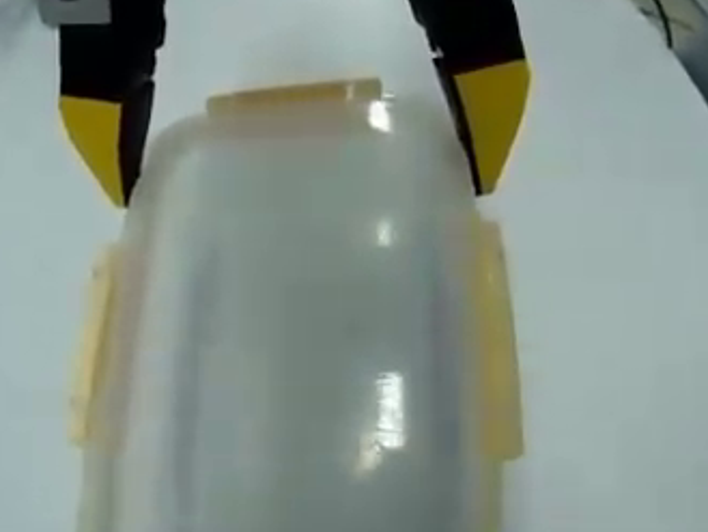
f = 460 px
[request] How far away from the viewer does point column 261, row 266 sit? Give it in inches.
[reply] Its depth is about 6.4 inches.
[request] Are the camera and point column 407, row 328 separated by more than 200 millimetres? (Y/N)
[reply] N.
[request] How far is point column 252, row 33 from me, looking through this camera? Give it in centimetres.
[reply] 29.4 centimetres or so.
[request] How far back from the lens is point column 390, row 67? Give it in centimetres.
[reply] 26.1 centimetres or so.
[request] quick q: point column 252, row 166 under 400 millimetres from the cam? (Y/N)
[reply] Y.
